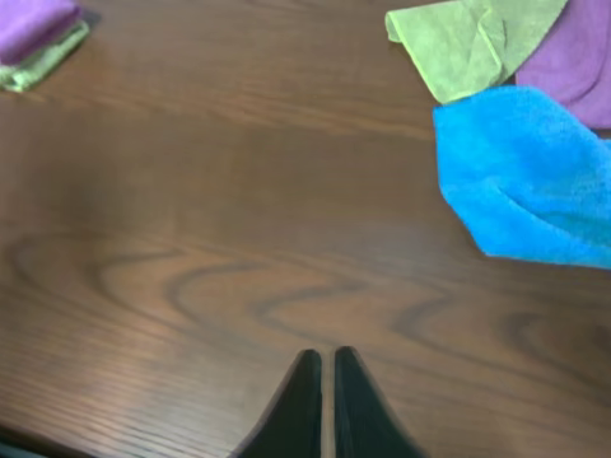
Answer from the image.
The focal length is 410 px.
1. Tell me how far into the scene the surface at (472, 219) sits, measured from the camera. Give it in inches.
About 15.7 in.
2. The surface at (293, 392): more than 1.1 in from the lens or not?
Yes.
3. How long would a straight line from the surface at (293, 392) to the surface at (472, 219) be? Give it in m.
About 0.370 m.
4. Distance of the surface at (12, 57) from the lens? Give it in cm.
About 55.7 cm.
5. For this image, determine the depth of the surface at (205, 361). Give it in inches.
About 15.5 in.
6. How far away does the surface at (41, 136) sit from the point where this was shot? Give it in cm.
About 55.5 cm.
